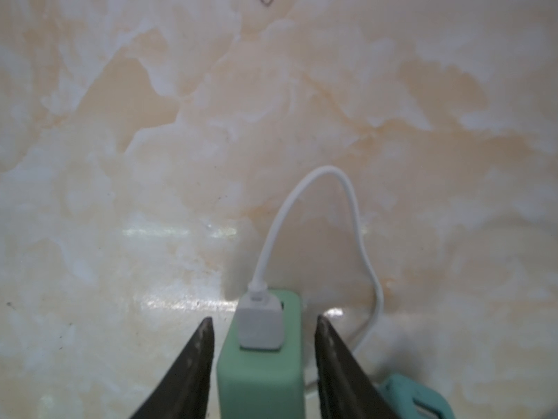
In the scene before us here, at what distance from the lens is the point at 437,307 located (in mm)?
99

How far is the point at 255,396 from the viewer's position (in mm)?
68

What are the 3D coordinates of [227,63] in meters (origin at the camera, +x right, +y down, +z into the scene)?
(-0.018, -0.048, 0.080)

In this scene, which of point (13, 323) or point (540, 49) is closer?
point (540, 49)

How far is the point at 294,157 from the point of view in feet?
0.287

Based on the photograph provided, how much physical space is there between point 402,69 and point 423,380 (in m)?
0.119

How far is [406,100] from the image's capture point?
0.080 m

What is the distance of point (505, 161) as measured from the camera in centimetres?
8.3

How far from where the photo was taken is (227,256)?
10.1 centimetres

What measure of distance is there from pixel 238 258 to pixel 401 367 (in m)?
0.084

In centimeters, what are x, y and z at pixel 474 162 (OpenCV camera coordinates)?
(6.6, -1.5, 8.3)

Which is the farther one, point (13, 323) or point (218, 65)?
point (13, 323)

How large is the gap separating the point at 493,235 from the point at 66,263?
7.21 inches

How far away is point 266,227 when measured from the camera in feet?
0.314

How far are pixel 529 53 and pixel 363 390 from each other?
4.11 inches

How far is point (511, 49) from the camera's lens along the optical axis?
0.243ft

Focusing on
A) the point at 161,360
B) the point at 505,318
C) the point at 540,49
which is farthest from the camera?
the point at 161,360

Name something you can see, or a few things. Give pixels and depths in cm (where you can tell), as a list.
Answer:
- white USB plug (260, 326)
- green charger (259, 377): 6.7 cm
- teal charger (415, 400): 9.4 cm
- counter (408, 108): 8.0 cm
